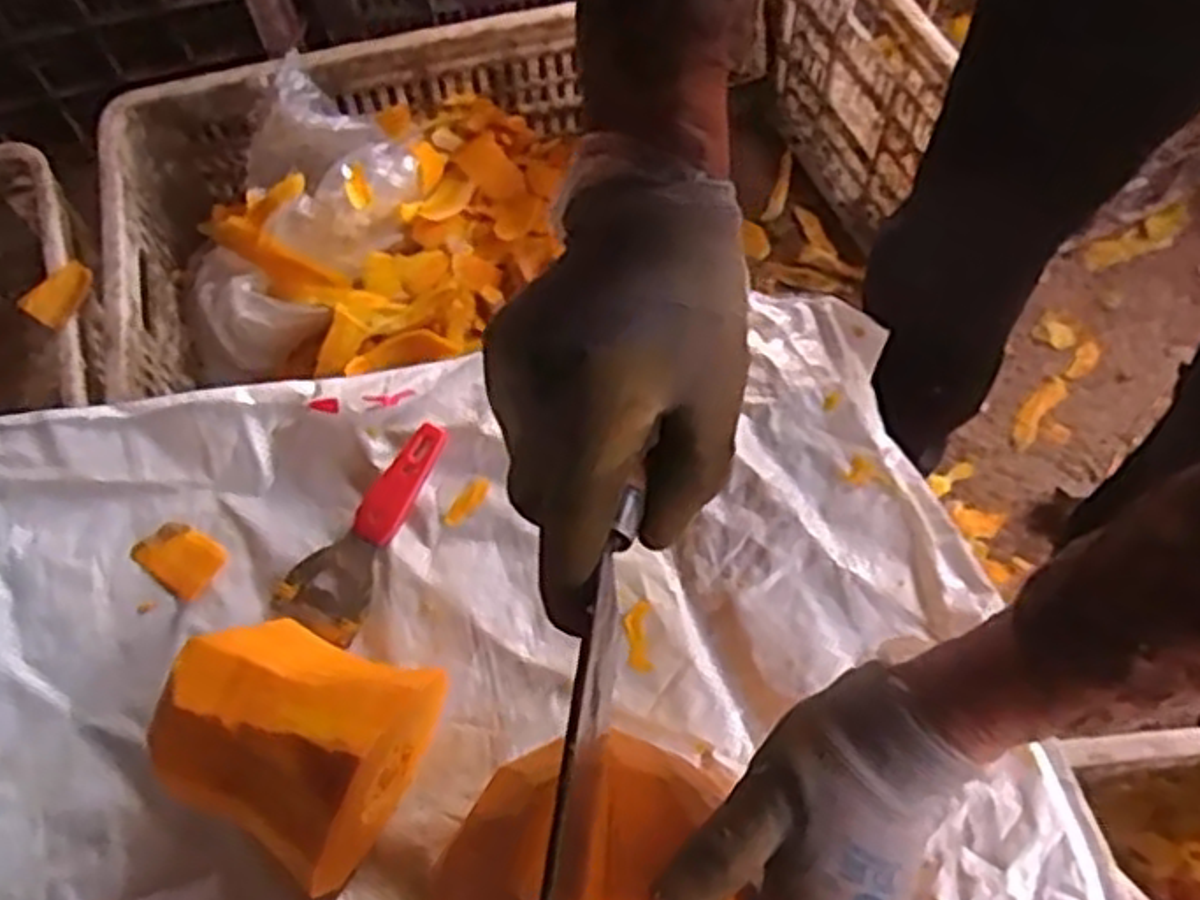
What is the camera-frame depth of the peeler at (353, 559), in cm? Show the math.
Opposite edges: (425, 422), (321, 639)
Real size across the view ≈ 14.8 cm
Size in pixels = √((425 - 321)² + (639 - 422)²) = 241 px
Focal length ≈ 1050 px
Distance from the camera = focal length · real size / size in pixels = 1050 · 14.8 / 241 = 64.5 cm
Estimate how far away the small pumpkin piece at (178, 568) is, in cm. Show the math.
Opposite edges: (135, 543), (200, 596)
Real size across the view ≈ 5.2 cm
Size in pixels = √((200 - 135)² + (596 - 543)²) = 84 px
Distance from the camera = focal length · real size / size in pixels = 1050 · 5.2 / 84 = 65.0 cm
